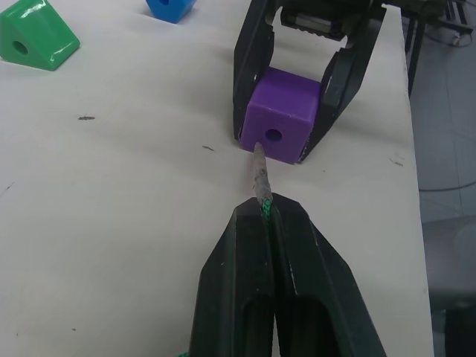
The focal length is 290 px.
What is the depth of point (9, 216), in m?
0.111
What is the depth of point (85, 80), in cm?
16.2
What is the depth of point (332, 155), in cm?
15.0
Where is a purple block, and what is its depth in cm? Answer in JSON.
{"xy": [281, 109], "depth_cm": 12.3}
